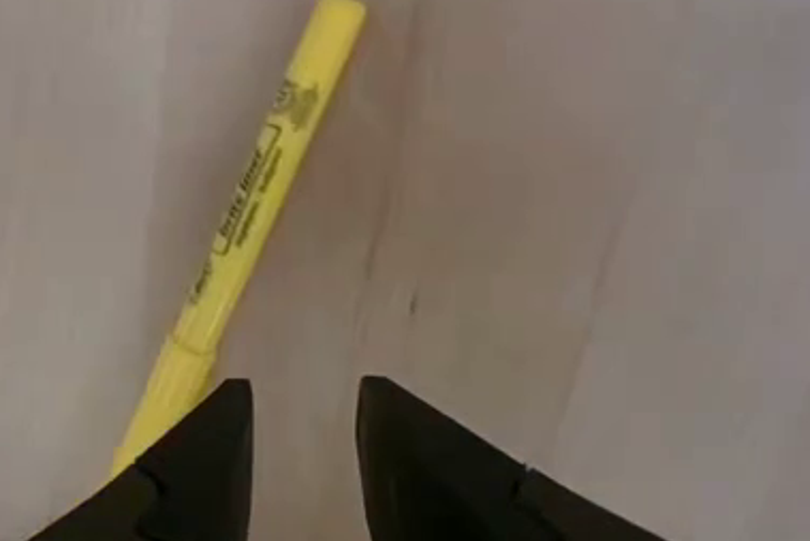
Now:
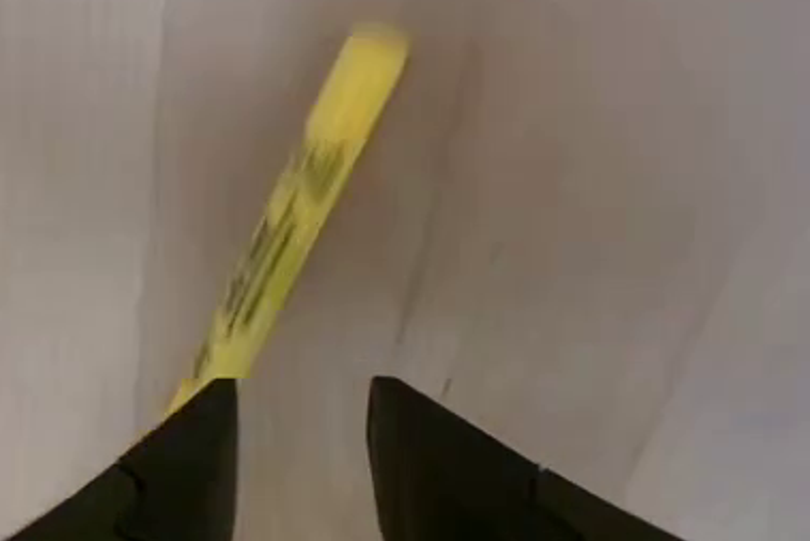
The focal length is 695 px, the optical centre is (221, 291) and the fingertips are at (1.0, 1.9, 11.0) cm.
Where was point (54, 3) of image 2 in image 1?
out of view
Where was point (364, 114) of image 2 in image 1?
[333, 58]
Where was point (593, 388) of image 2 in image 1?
[530, 310]
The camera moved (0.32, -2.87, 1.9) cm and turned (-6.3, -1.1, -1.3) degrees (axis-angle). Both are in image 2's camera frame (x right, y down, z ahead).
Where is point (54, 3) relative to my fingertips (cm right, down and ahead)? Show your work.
Match in image 1: out of view, so can't triangulate
Depth by eye ≈ 11.0 cm
Right of the camera = (x - centre x) * depth / focal length = (54 - 221) * 11.0 / 695 = -2.6 cm
Down from the camera = (y - centre y) * depth / focal length = (3 - 291) * 11.0 / 695 = -4.6 cm
From the fingertips = (right, down, depth) - fingertips = (-2.6, -4.6, 11.0) - (1.0, 1.9, 11.0) = (-3.6, -6.5, 0.0) cm
Would closing now pinch that exact spot? no
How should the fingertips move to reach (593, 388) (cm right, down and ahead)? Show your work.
Match in image 1: (530, 310)
Lens distortion: small
Without the rotation = (530, 310) rotated by (6.3, 1.1, 1.3) degrees = (547, 241)
Parallax in y = 241 - 388 = -147 px
Pixels from centre = 241 - 291 = -50 px
Depth = (focal length * move down - pixels from centre * move ahead) / parallax = (695 * (-2.87) - (-50) * 1.9) / (-147) = (-1994.65 - (-95)) / (-147) = -1899.65 / (-147) = 12.9 cm
Right of the camera = (x - centre x) * depth / focal length = (593 - 221) * 12.9 / 695 = 6.9 cm
Down from the camera = (y - centre y) * depth / focal length = (388 - 291) * 12.9 / 695 = 1.8 cm
From the fingertips = (right, down, depth) - fingertips = (6.9, 1.8, 12.9) - (1.0, 1.9, 11.0) = (5.9, -0.1, 1.9) cm
Would closing now pinch that exact spot? no
